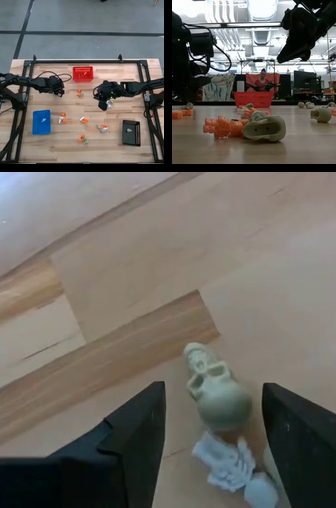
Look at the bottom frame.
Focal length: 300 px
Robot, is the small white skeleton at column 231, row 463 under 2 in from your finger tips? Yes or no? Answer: yes
